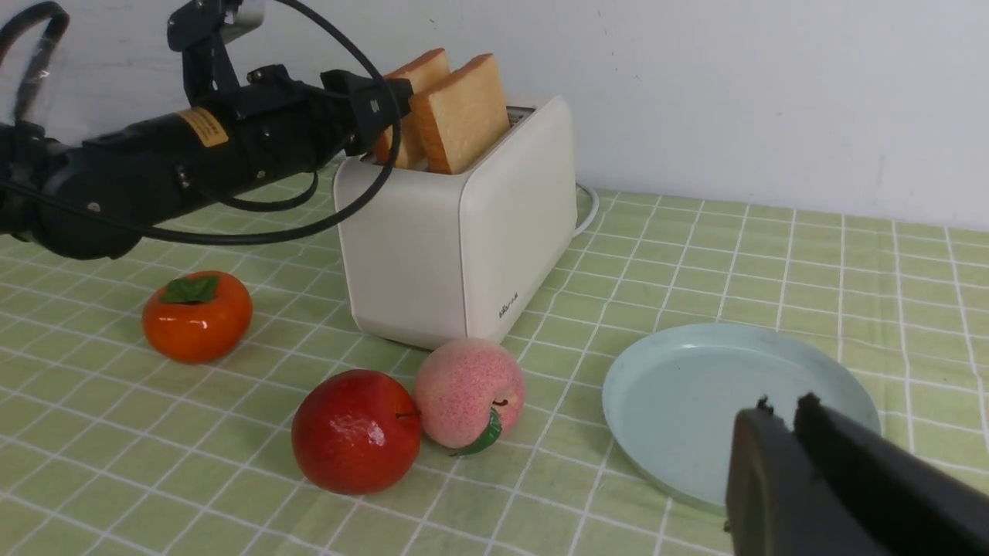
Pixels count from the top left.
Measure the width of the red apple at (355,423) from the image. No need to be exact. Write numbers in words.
eight centimetres

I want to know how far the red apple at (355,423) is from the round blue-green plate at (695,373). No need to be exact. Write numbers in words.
twenty-seven centimetres

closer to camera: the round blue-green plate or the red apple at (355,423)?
the red apple

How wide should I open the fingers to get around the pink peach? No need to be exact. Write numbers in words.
eight centimetres

